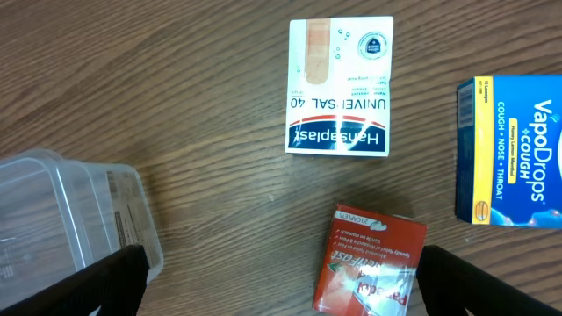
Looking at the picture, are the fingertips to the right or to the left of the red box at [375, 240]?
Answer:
left
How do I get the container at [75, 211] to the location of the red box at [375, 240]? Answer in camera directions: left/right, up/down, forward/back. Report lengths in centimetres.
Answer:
right by 20.0, down by 3.1 and forward by 4.4
